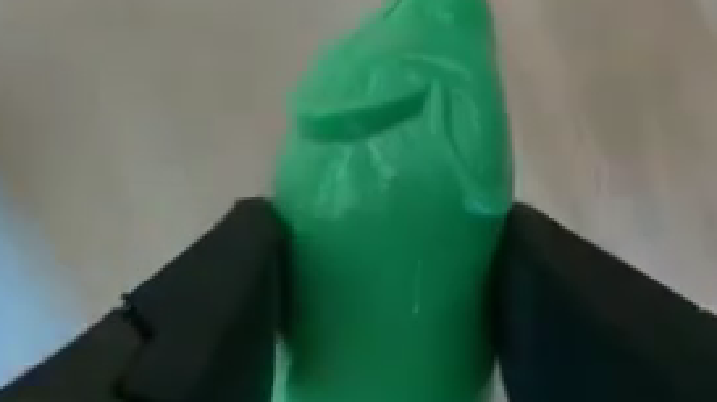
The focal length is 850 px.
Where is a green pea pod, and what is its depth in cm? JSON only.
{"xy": [392, 177], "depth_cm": 9.5}
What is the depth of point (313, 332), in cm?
9.7
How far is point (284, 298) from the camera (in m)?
0.099
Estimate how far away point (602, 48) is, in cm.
17.3
